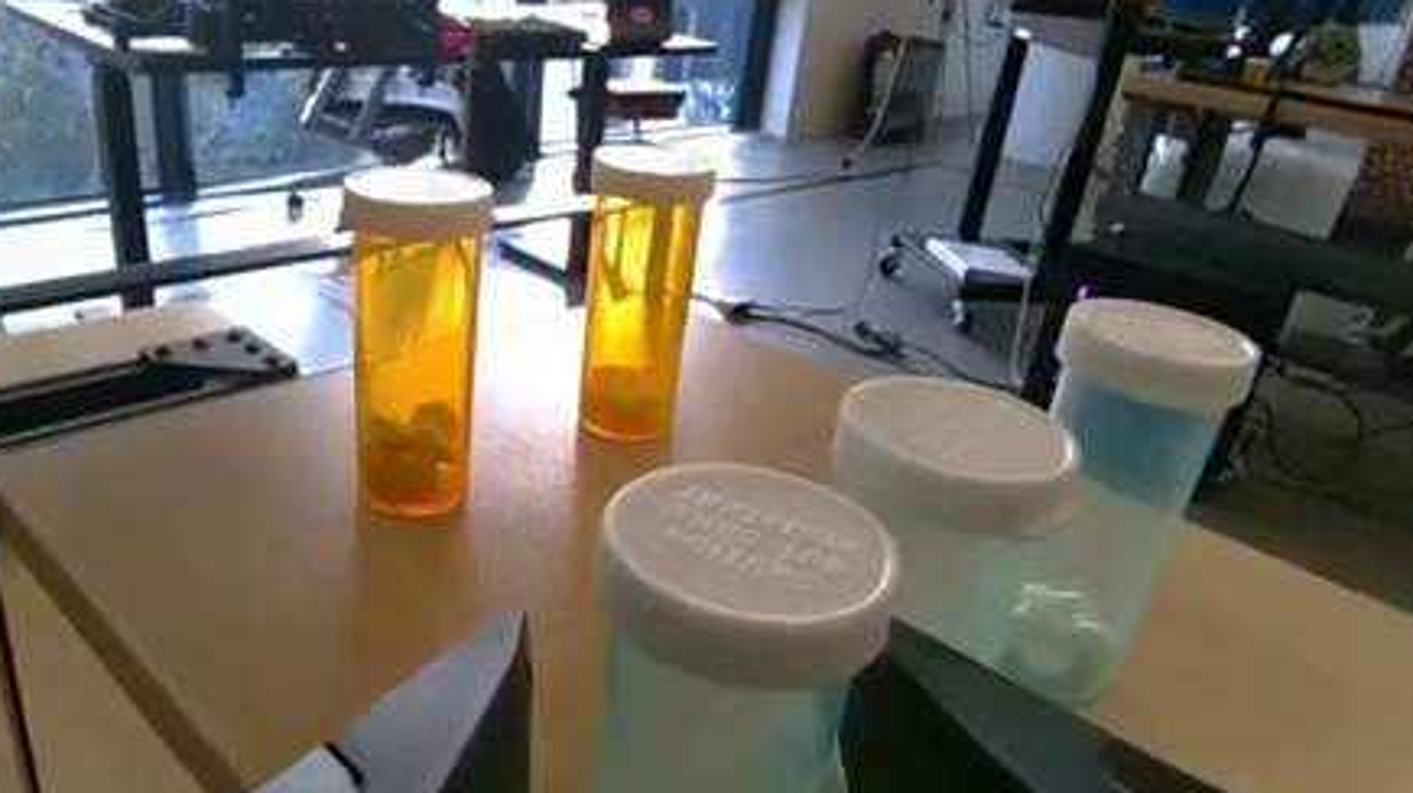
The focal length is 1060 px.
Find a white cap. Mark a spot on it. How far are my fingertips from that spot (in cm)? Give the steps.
Where the fingertips would meet: pixel (702, 649), depth ≈ 10.9 cm
White cap: pixel (748, 560), depth ≈ 8.8 cm
Ahead = object depth − fingertip depth = 8.8 − 10.9 = -2.1 cm
Right of the fingertips ≈ 0.2 cm
Down from the fingertips ≈ -1.1 cm
Straight-line distance = √(ahead² + right² + down²) = √((-2.1)² + 0.2² + (-1.1)²) = 2.4 cm
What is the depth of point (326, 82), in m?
3.273
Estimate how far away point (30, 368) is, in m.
0.552
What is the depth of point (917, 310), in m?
3.179
